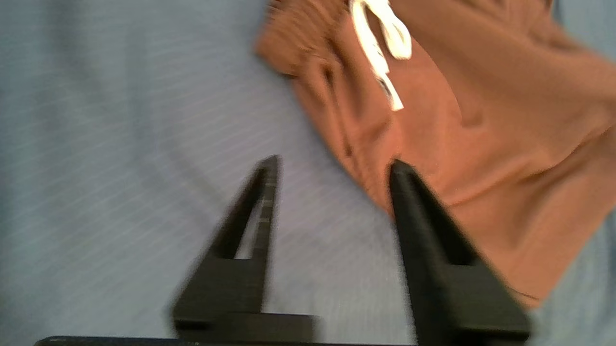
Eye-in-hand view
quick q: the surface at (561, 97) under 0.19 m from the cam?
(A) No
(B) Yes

(A)

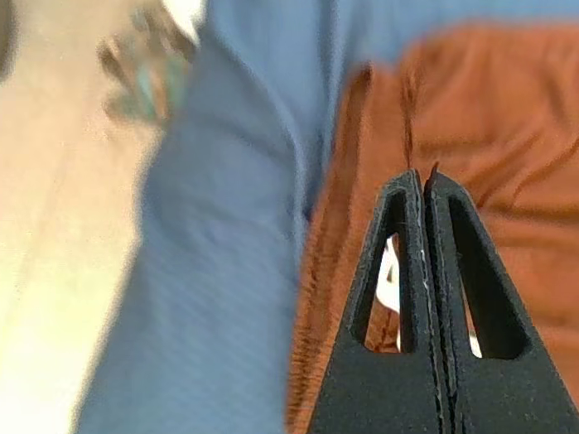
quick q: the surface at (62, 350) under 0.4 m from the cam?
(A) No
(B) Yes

(A)

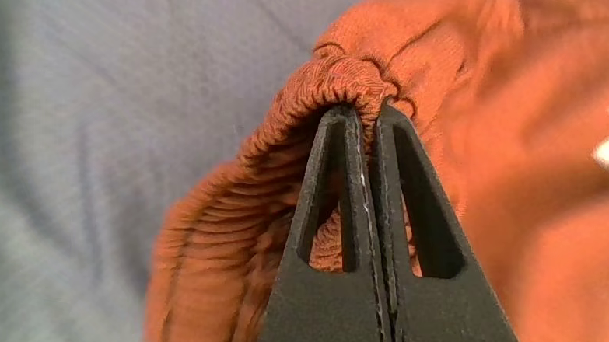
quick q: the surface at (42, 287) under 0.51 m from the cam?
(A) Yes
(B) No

(A)

